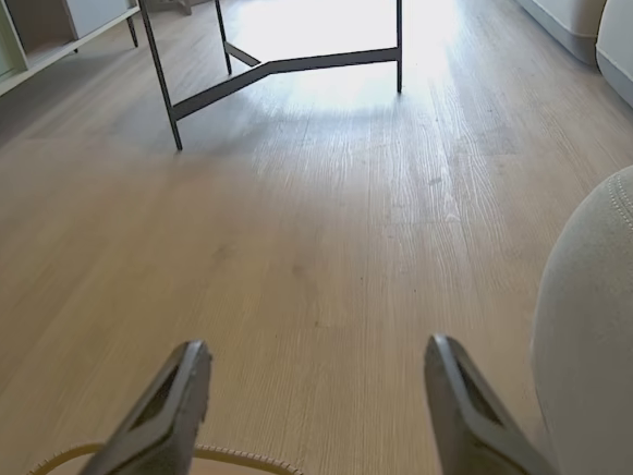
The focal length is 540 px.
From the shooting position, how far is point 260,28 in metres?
2.615

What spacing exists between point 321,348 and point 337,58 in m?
1.095

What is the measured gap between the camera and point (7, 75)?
1.674m

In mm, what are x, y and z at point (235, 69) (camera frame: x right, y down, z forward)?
(-309, -638, 2092)

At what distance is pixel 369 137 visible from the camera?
1437mm

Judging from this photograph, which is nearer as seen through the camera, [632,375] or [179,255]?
[632,375]

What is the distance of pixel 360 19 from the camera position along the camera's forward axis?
255.8 cm

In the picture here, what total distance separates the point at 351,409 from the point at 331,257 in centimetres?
35.4

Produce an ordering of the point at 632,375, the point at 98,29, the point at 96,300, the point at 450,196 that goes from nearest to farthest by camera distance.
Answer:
the point at 632,375 → the point at 96,300 → the point at 450,196 → the point at 98,29

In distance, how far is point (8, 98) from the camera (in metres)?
2.176

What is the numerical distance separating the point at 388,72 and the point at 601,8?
2.129ft

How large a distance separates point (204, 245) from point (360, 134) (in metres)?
0.579

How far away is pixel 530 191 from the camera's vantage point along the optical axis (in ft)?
3.661

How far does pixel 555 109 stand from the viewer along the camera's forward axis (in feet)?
4.722

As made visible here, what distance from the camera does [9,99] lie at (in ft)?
7.138

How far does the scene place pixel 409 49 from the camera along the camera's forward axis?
2066 millimetres

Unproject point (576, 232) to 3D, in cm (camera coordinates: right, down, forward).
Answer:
(23.4, -0.4, 48.9)

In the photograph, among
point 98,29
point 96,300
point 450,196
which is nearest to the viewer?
point 96,300

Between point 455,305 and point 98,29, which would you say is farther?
point 98,29

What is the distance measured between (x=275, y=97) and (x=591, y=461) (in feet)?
5.080

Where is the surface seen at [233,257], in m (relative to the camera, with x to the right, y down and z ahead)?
(-0.161, 0.041, 1.042)

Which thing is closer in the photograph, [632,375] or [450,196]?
[632,375]

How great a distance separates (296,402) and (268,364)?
0.086 metres
